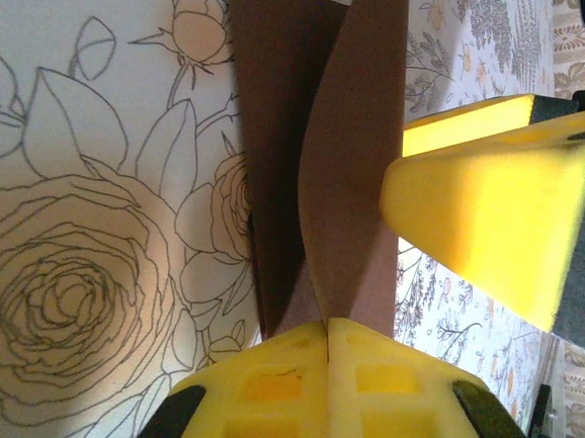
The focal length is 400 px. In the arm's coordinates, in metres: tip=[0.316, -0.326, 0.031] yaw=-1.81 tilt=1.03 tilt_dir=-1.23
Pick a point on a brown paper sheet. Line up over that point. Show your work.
Brown paper sheet: at (287, 27)
Spot straight below the gripper: (292, 331)
Gap right in the picture ≈ -0.002 m
Gap up in the picture ≈ 0.078 m
Picture right, in the arm's axes = (cos(yaw), sin(yaw)) = (cos(-1.81), sin(-1.81)) = (-0.237, -0.972)
Picture up, in the arm's axes = (-sin(yaw), cos(yaw)) = (0.972, -0.237)
Move = gap right * picture right + gap up * picture up = -0.002 * (-0.237, -0.972) + 0.078 * (0.972, -0.237) = (0.076, -0.017) m
Goal = tip + move = (0.316, -0.326) + (0.076, -0.017) = (0.392, -0.343) m
Distance to move = sqrt(0.076^2 + (-0.017)^2) = 0.078 m
Lined up already (within 0.02 m)? 0.078 >= 0.02, so no
